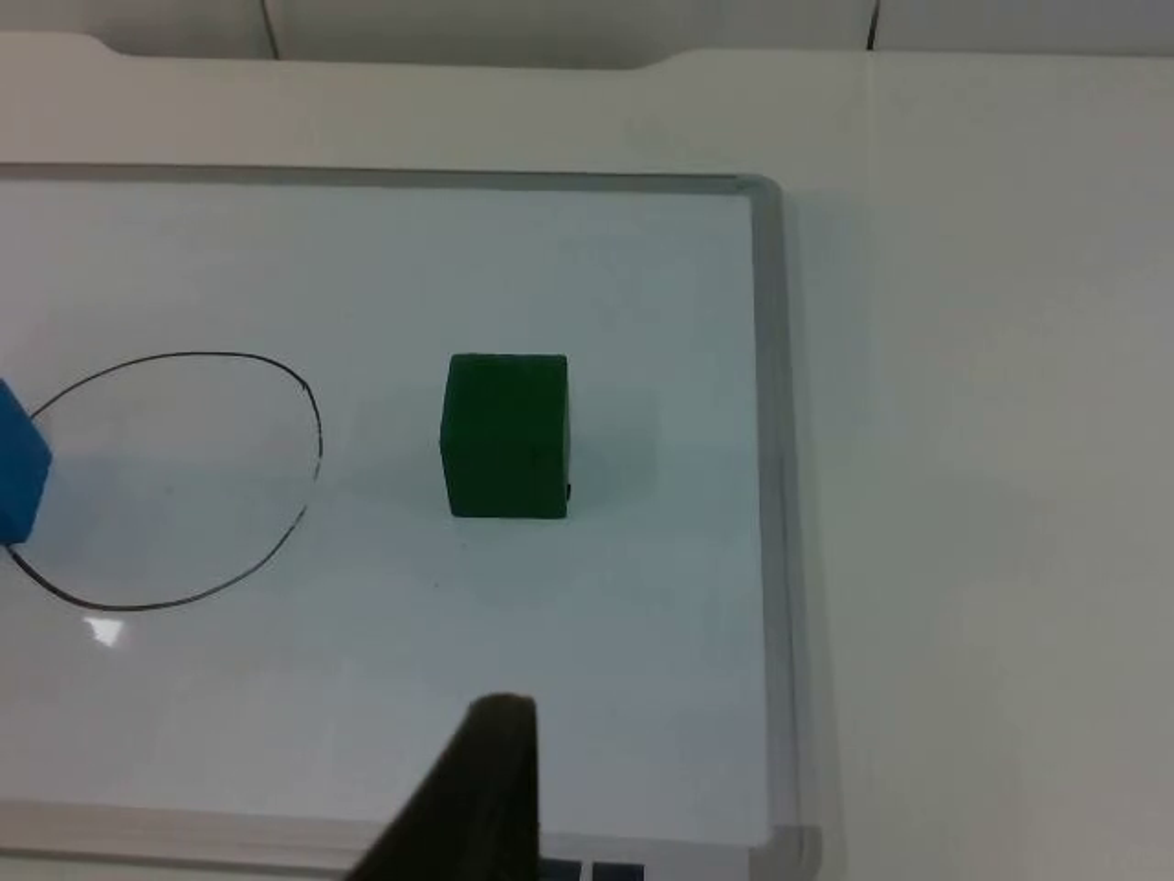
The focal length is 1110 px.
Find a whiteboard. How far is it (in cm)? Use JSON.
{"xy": [303, 692], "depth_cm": 42.1}
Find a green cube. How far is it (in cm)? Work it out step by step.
Pixel: (507, 402)
Edge pixels: (504, 355), (504, 516)
Apparent size = 516 − 355 = 161 px
Real size ≈ 6.7 cm
Distance from the camera = focal length × real size ÷ apparent size = 1110 × 6.7 ÷ 161 = 46.2 cm
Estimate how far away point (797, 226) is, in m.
0.589
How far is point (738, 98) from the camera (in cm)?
67.1
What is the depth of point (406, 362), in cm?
53.1
